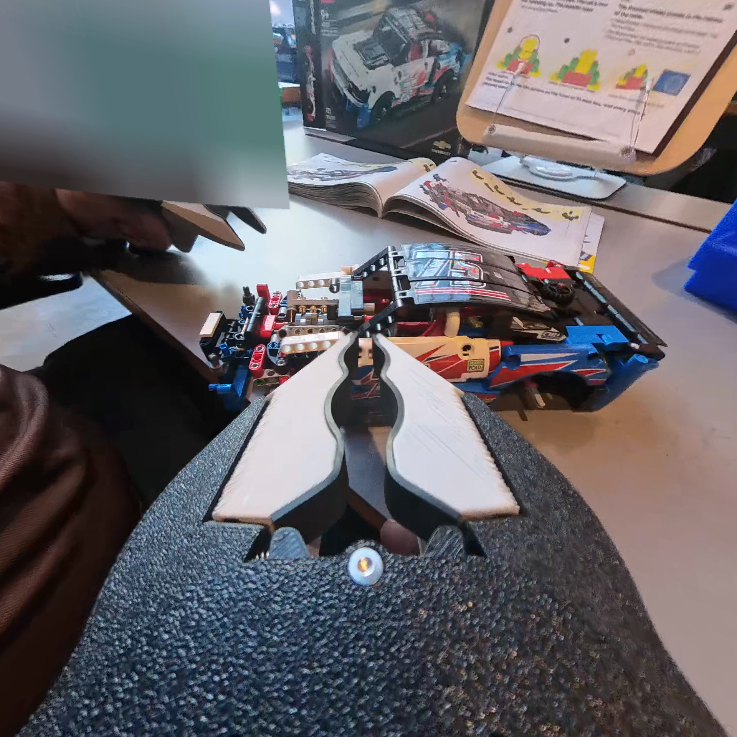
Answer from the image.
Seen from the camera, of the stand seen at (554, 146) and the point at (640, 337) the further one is the stand seen at (554, 146).
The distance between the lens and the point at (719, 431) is 20.2 cm.
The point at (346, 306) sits 19.8 cm from the camera.
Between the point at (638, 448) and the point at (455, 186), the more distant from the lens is the point at (455, 186).
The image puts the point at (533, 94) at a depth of 46.8 cm.
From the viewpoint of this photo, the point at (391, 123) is 68.0 cm away.
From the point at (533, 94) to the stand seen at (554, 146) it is 9.1 cm.
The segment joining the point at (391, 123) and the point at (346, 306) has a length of 69.7 cm.
